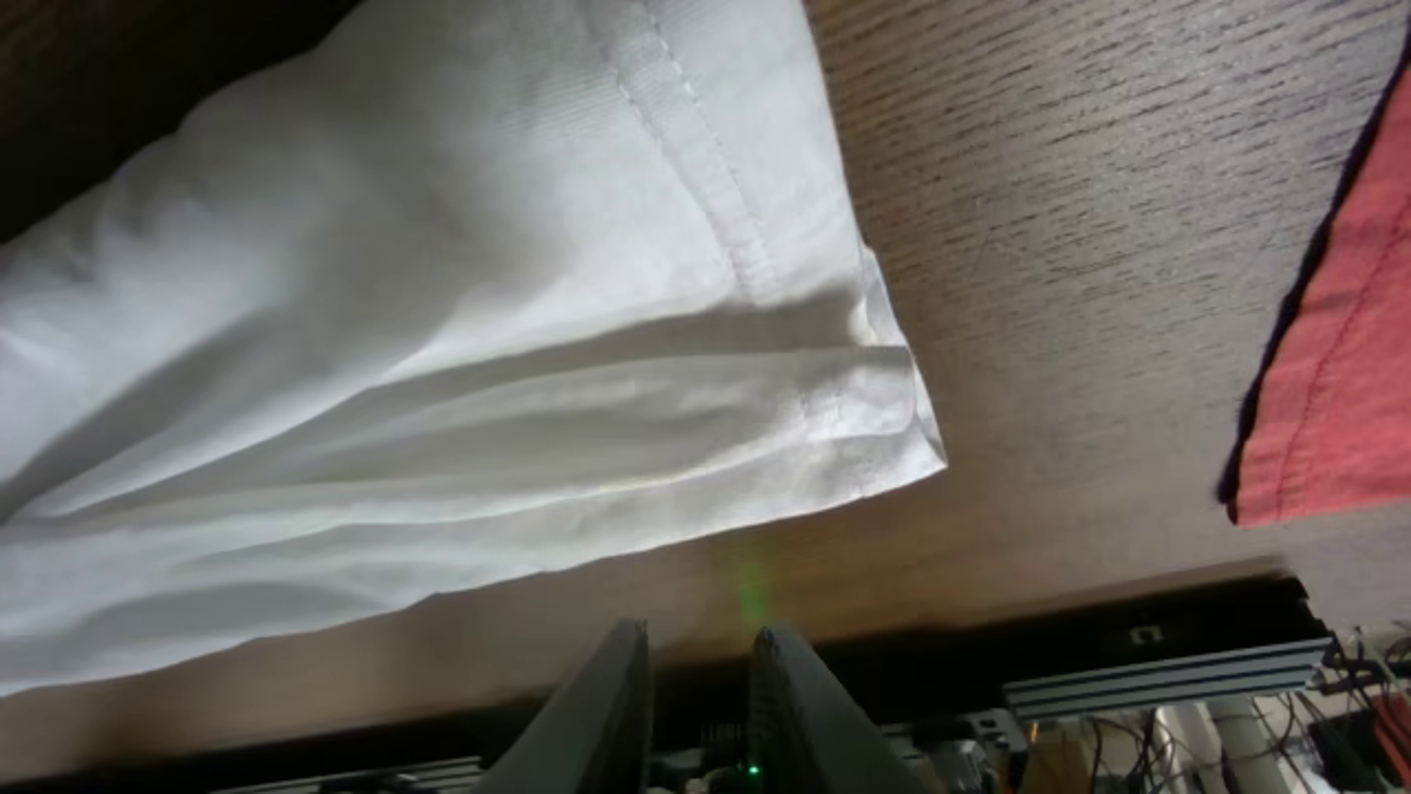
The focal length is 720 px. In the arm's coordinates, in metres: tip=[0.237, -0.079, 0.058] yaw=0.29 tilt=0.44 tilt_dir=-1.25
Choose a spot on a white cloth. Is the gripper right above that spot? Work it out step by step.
White cloth: at (453, 338)
Going straight down, the gripper lands at: (696, 327)
Error right in the picture ≈ -0.044 m
Error up in the picture ≈ 0.002 m
Picture right, in the arm's axes = (cos(yaw), sin(yaw)) = (cos(0.29), sin(0.29)) = (0.958, 0.286)
Picture up, in the arm's axes = (-sin(yaw), cos(yaw)) = (-0.286, 0.958)
Move = error right × picture right + error up × picture up = -0.044 × (0.958, 0.286) + 0.002 × (-0.286, 0.958) = (-0.043, -0.011) m
New position = tip + move = (0.237, -0.079) + (-0.043, -0.011) = (0.194, -0.090) m
Distance to move = √((-0.043)² + (-0.011)²) = 0.044 m
Lined up (within 0.02 m)? 0.044 ≥ 0.02, so no
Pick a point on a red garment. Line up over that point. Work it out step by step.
Red garment: at (1326, 459)
Going straight down, the gripper lands at: (696, 327)
Error right in the picture ≈ 0.154 m
Error up in the picture ≈ -0.049 m
Picture right, in the arm's axes = (cos(yaw), sin(yaw)) = (cos(0.29), sin(0.29)) = (0.958, 0.286)
Picture up, in the arm's axes = (-sin(yaw), cos(yaw)) = (-0.286, 0.958)
Move = error right × picture right + error up × picture up = 0.154 × (0.958, 0.286) + (-0.049) × (-0.286, 0.958) = (0.162, -0.003) m
New position = tip + move = (0.237, -0.079) + (0.162, -0.003) = (0.399, -0.082) m
Distance to move = √(0.162² + (-0.003)²) = 0.162 m
Already lined up (within 0.02 m)? 0.162 ≥ 0.02, so no
